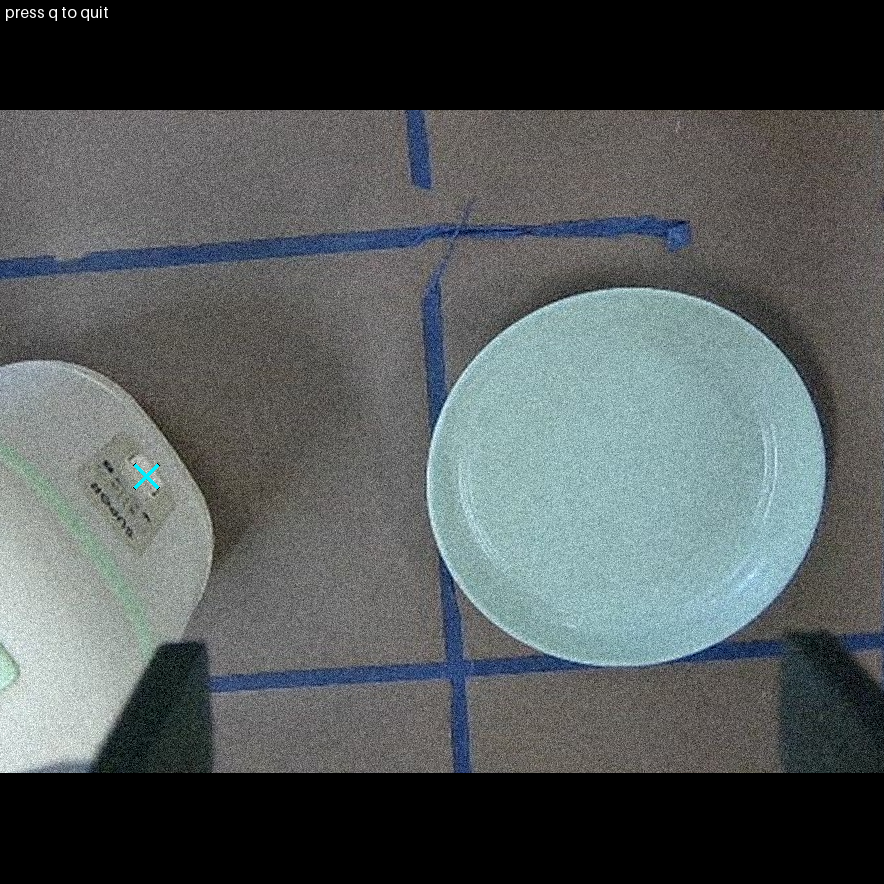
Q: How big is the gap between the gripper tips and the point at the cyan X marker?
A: 29.5 centimeters
